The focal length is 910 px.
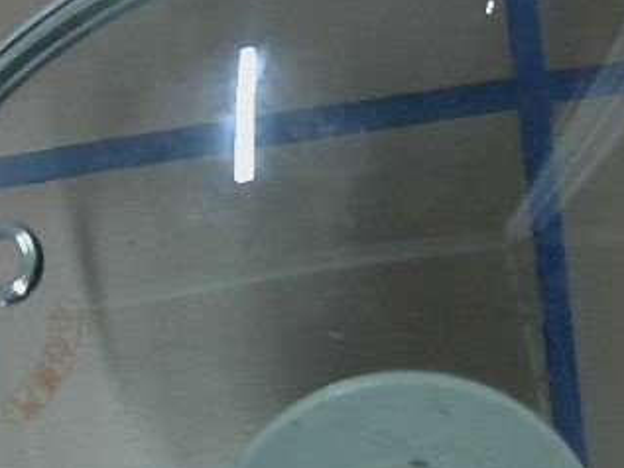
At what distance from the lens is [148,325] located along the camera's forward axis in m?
0.294

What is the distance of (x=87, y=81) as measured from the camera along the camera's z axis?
28.7 cm

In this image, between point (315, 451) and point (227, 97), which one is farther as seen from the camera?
point (227, 97)

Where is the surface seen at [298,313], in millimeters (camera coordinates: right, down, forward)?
(-4, 26, 291)

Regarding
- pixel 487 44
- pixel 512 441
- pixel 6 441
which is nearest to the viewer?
pixel 512 441

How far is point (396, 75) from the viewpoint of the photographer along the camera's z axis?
0.924ft

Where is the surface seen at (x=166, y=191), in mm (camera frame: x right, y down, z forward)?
(-46, -13, 289)

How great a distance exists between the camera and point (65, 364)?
297mm

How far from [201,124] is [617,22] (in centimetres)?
13.0

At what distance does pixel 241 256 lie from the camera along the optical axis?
29.0 centimetres

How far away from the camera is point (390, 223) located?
11.29 inches

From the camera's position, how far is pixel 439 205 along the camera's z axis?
0.936ft

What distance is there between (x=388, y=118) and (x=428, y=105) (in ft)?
0.042

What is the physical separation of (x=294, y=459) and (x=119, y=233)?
14.7cm

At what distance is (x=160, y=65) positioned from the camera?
0.936 ft

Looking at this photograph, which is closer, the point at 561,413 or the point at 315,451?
the point at 315,451

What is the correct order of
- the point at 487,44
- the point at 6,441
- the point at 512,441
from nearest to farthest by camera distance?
the point at 512,441
the point at 487,44
the point at 6,441

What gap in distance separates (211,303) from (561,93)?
0.127 meters

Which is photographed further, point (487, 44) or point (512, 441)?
point (487, 44)

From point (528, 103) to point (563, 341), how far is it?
0.250 feet

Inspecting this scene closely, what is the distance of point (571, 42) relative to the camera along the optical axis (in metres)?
0.279

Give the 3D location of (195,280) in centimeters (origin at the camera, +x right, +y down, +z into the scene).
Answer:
(-3.7, 1.5, 29.2)

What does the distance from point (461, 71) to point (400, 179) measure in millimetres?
37
